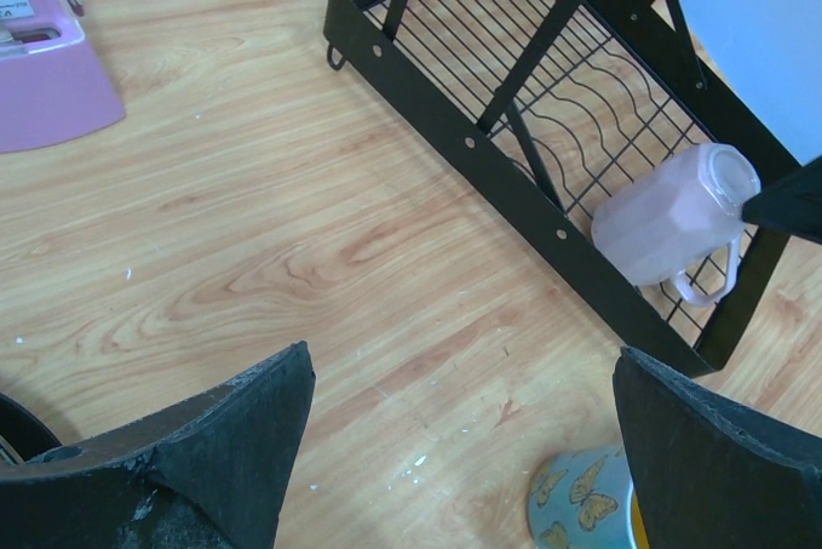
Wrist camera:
Prompt: Which side of the handle at <695, 297> is its near side to the gripper, right or left, as the camera sees it?
Response: left

Prompt: If the arm drove the camera straight at either of the handle at <695, 297> or the butterfly-print mug at <581, 503> at the same speed, which would leave more time to stop before impact?
Response: the handle

Prompt: Would a depth camera at this viewpoint give the butterfly-print mug at <581, 503> a lesser depth reading than the handle at <695, 297>?
Response: yes

Prompt: Cutting away the image from the top down, is the butterfly-print mug at <581, 503> gone before the handle at <695, 297>?
Response: no

